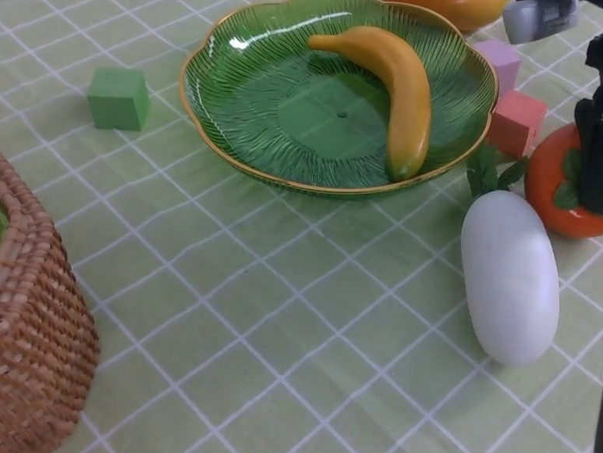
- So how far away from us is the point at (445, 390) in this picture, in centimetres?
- 43.3cm.
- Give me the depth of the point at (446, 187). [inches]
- 22.0in.
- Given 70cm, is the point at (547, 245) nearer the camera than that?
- Yes.
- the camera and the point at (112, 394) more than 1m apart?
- No.
